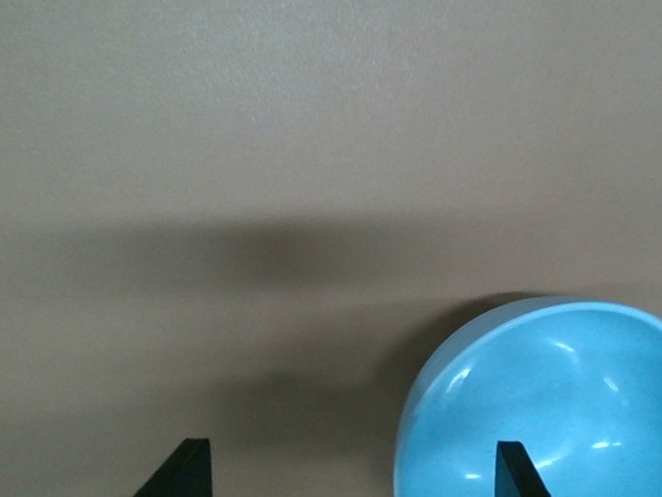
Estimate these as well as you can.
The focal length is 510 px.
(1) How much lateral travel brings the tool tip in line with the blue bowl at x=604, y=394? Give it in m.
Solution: Right by 0.111 m
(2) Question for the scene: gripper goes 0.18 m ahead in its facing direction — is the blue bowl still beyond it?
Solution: No
